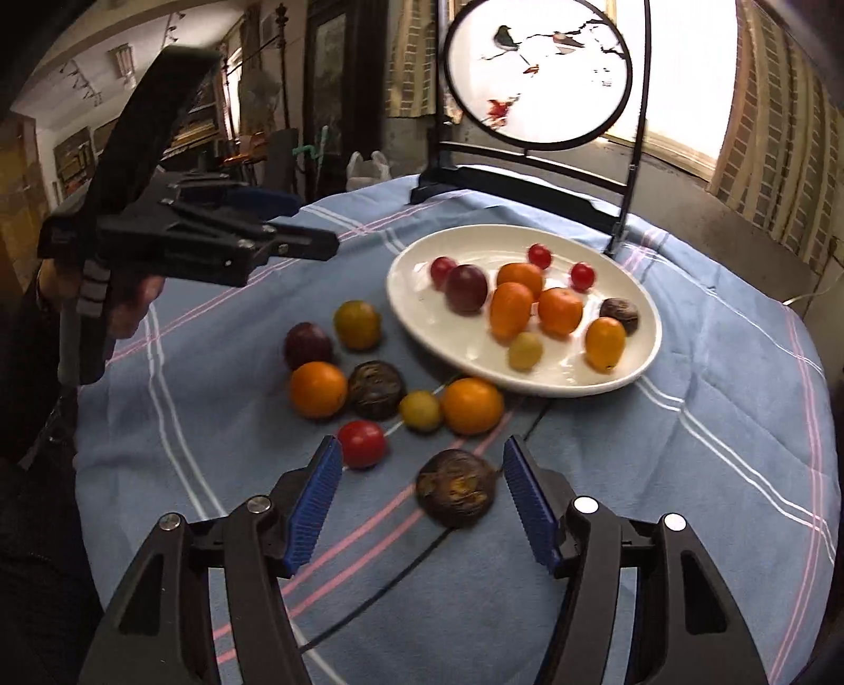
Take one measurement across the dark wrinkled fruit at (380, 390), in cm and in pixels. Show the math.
Real size ≈ 3.8 cm
Endpoints: (348, 390), (405, 390)
Apparent size = 405 - 348 = 57 px
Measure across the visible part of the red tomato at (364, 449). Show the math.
Real size ≈ 2.8 cm
Endpoints: (356, 420), (369, 466)
Apparent size = √((369 - 356)² + (466 - 420)²) = 48 px
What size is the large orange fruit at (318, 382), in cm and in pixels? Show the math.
Real size ≈ 3.7 cm
Endpoints: (318, 361), (318, 418)
Apparent size = 418 - 361 = 57 px
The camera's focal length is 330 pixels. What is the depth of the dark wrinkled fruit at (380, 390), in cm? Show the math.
Distance = focal length × real size / apparent size = 330 × 3.8 / 57 = 22.0 cm
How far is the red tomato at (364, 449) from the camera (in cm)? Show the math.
Distance = focal length × real size / apparent size = 330 × 2.8 / 48 = 19.2 cm
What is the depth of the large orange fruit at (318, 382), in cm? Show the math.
Distance = focal length × real size / apparent size = 330 × 3.7 / 57 = 21.4 cm
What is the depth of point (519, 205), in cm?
50.6
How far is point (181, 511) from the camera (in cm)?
14.8
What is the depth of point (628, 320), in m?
0.247
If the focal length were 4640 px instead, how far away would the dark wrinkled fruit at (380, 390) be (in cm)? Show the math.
Distance = focal length × real size / apparent size = 4640 × 3.8 / 57 = 309.3 cm
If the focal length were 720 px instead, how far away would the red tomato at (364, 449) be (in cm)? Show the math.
Distance = focal length × real size / apparent size = 720 × 2.8 / 48 = 42.0 cm
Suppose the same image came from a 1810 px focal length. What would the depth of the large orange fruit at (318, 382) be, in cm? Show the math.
Distance = focal length × real size / apparent size = 1810 × 3.7 / 57 = 117.5 cm
